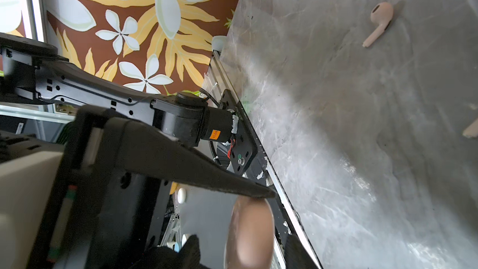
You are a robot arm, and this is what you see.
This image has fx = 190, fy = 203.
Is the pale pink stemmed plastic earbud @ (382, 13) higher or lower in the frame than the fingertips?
Higher
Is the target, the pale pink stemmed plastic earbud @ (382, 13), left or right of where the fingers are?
Right
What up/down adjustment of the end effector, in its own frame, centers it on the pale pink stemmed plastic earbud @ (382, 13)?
Up by 10.5 centimeters
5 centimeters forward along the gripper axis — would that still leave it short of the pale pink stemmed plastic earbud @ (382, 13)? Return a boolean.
True
